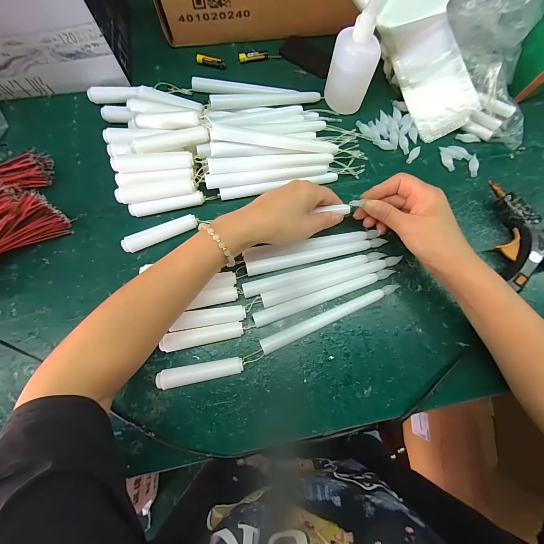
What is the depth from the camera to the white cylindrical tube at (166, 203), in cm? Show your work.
Opposite edges: (129, 212), (204, 197)
Real span across the view: about 9.3 cm
Apparent span = sqrt((204 - 129)^2 + (212 - 197)^2) = 76 px
Focal length: about 270 px
Distance = focal length * real span / apparent span = 270 * 9.3 / 76 = 33.0 cm
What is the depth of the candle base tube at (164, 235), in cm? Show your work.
Opposite edges: (121, 247), (198, 220)
Real span across the view: about 9.7 cm
Apparent span = sqrt((198 - 121)^2 + (247 - 220)^2) = 82 px
Distance = focal length * real span / apparent span = 270 * 9.7 / 82 = 31.9 cm
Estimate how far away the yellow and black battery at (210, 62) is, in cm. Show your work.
Opposite edges: (195, 58), (225, 64)
Real span across the view: about 4.4 cm
Apparent span = sqrt((225 - 195)^2 + (64 - 58)^2) = 31 px
Distance = focal length * real span / apparent span = 270 * 4.4 / 31 = 38.3 cm
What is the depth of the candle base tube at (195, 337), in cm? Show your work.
Opposite edges: (158, 345), (242, 328)
Real span across the view: about 9.5 cm
Apparent span = sqrt((242 - 158)^2 + (345 - 328)^2) = 86 px
Distance = focal length * real span / apparent span = 270 * 9.5 / 86 = 29.8 cm
